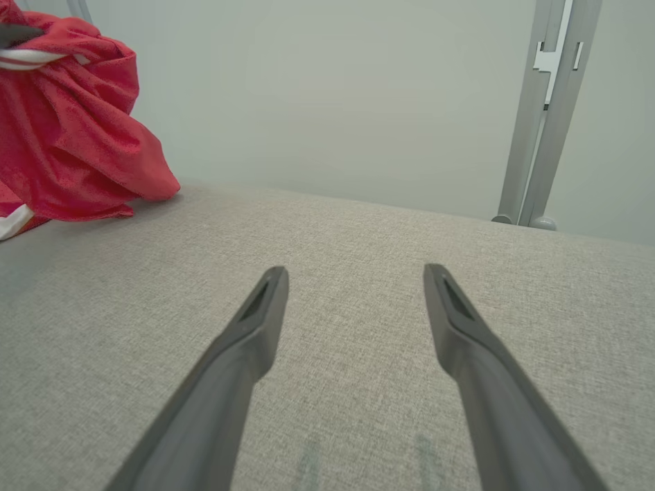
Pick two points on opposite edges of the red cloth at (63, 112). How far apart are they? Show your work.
True size ≈ 16.5 cm
Endpoints: (0, 180), (126, 46)
Size in pixels = √((126 - 0)² + (180 - 46)²) = 184 px
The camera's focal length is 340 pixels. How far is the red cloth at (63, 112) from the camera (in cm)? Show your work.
Distance = focal length × true size / size in pixels = 340 × 16.5 / 184 = 30.5 cm
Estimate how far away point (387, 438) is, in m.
0.149
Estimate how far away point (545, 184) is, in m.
0.554
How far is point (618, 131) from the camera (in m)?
0.474
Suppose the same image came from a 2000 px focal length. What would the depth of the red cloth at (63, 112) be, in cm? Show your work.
Distance = focal length × true size / size in pixels = 2000 × 16.5 / 184 = 179.3 cm
